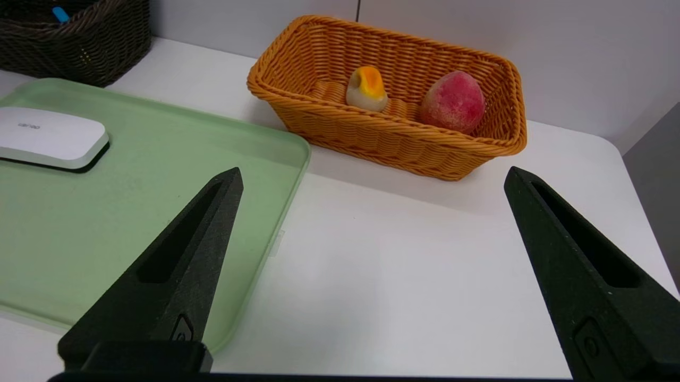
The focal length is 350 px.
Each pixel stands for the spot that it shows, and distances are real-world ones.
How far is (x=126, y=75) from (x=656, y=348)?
59.2 cm

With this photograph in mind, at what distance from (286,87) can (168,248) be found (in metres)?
0.374

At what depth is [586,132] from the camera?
19.85 inches

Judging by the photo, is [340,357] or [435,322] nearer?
[340,357]

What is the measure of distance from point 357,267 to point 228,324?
12.3 cm

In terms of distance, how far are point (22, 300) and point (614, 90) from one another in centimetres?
68.1

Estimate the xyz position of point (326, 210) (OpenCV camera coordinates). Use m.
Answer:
(-0.017, 0.019, 0.365)

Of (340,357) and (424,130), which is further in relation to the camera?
(424,130)

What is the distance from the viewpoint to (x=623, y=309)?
0.065 metres

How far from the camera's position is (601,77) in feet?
1.461

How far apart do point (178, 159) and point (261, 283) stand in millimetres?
182

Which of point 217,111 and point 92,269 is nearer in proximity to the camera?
point 92,269

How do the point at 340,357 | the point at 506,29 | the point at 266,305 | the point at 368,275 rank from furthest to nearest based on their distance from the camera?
the point at 506,29
the point at 368,275
the point at 266,305
the point at 340,357

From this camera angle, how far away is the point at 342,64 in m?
0.491

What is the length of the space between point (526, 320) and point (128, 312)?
33.2 centimetres

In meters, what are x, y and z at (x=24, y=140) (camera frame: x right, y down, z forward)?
(-0.318, -0.053, 0.342)

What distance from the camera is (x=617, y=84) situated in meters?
0.446

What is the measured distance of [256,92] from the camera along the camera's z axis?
13.57 inches

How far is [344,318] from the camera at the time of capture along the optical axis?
0.966 feet

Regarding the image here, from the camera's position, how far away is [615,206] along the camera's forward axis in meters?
0.414

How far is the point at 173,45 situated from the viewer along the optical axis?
1.802ft

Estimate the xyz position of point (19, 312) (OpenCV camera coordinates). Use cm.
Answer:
(-25.4, 9.4, 26.9)

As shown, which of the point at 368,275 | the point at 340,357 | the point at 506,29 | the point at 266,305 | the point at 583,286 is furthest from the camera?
the point at 506,29
